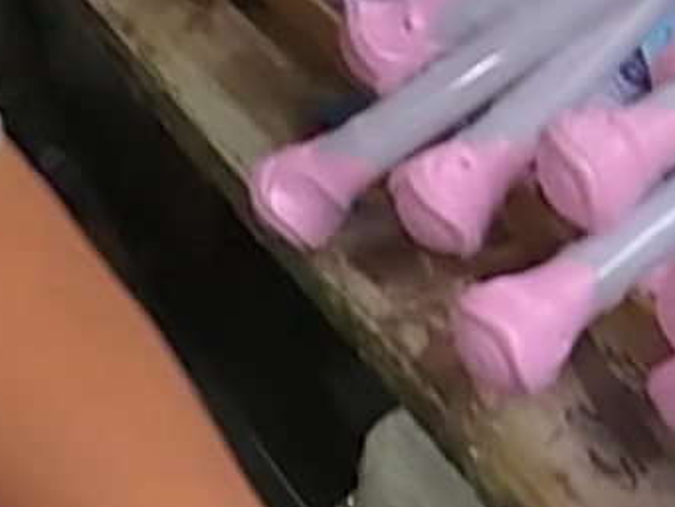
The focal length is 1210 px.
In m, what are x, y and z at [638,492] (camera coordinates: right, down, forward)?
(0.141, 0.112, 0.555)

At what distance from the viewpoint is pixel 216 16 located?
0.798 meters

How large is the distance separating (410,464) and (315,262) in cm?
18.3

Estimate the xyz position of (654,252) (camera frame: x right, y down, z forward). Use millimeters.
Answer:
(146, 0, 543)

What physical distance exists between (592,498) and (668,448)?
0.049 meters

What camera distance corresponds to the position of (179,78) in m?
0.758

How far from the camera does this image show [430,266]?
2.121 ft

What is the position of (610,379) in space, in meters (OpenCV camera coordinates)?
(0.137, 0.063, 0.595)

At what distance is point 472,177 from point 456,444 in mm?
133

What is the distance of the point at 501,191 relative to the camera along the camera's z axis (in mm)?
589

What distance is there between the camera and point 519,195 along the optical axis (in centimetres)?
62.3

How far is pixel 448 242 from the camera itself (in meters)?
0.576

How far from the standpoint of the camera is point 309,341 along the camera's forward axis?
146.9 centimetres

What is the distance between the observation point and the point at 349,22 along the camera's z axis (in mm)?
634

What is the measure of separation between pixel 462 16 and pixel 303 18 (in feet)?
0.452

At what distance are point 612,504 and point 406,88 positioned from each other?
9.23 inches

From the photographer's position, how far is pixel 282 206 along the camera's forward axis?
627mm
